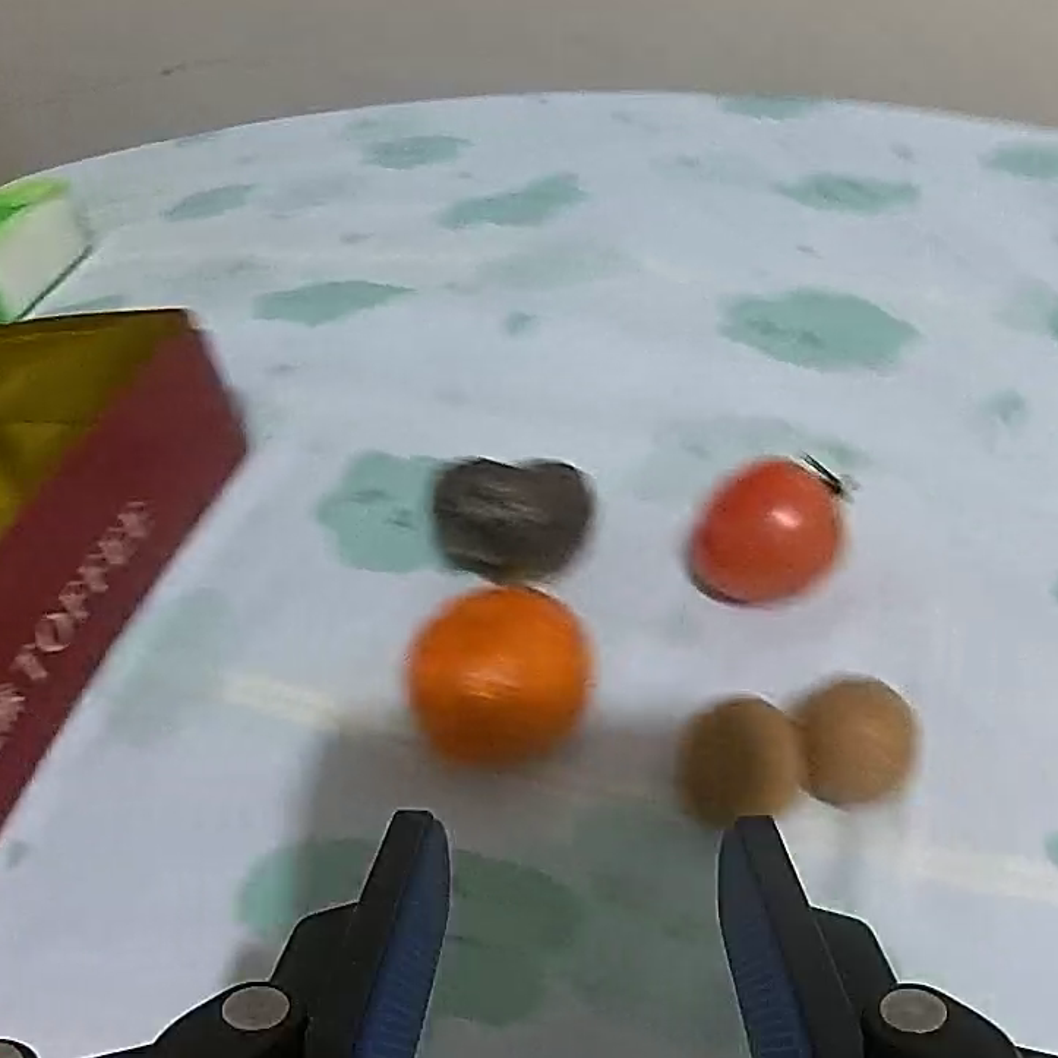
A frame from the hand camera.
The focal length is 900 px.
Query: If the camera image were flipped horizontally, on which side of the tomato at pixel [768, 531] would the dark fruit at pixel [512, 517] appear, left or right?
Result: Right.
Query: Would a gripper moving from the tomato at pixel [768, 531] to the dark fruit at pixel [512, 517] need to go rightward in the frame?
Result: No.
